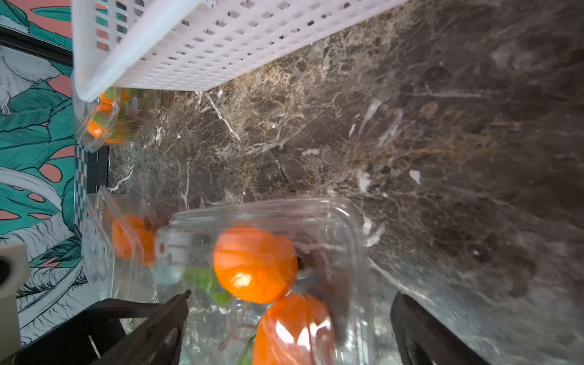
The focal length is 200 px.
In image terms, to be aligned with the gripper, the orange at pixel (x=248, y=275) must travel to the right.
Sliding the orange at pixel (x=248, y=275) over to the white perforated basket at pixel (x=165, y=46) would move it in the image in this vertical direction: up.
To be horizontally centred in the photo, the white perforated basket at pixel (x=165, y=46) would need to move right.
